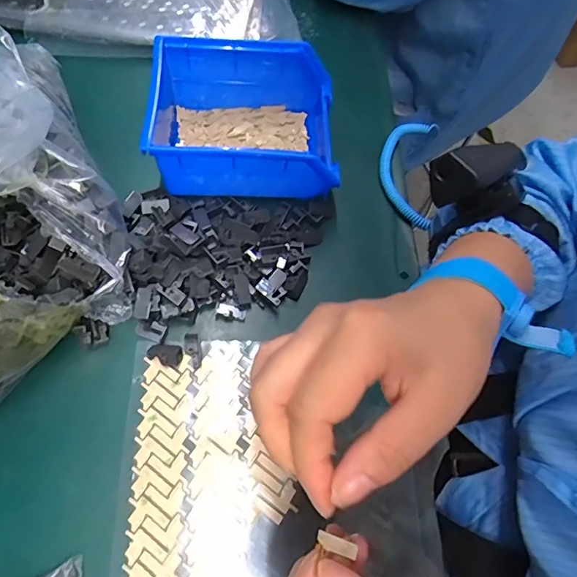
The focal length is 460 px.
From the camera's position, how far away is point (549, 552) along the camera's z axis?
10.43 inches

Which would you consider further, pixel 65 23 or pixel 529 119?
pixel 529 119

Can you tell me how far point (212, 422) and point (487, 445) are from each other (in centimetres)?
20.6

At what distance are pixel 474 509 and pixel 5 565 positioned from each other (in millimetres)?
302

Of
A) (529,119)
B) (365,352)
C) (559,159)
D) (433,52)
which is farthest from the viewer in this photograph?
(529,119)

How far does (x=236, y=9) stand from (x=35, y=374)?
36.8 cm

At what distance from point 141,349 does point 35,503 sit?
0.10 m

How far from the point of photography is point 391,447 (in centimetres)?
17.6

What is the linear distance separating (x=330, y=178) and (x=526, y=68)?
0.64 m

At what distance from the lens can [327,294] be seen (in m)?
0.34

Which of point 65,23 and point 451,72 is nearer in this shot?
point 65,23

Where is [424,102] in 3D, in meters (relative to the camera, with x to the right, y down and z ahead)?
(0.201, -0.277, 0.662)

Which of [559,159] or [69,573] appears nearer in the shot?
[69,573]

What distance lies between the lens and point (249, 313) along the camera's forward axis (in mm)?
332

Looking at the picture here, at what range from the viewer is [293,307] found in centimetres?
33.6

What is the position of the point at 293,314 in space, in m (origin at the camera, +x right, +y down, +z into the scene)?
(0.003, 0.018, 0.334)

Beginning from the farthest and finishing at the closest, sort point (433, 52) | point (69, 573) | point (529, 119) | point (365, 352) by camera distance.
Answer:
1. point (529, 119)
2. point (433, 52)
3. point (69, 573)
4. point (365, 352)

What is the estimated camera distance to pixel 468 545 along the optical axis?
0.33 metres

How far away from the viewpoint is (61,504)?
279mm

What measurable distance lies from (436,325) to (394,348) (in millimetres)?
31

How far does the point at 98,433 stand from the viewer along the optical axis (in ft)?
0.96

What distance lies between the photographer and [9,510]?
275mm

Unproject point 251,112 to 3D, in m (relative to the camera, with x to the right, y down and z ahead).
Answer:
(-0.033, -0.153, 0.385)
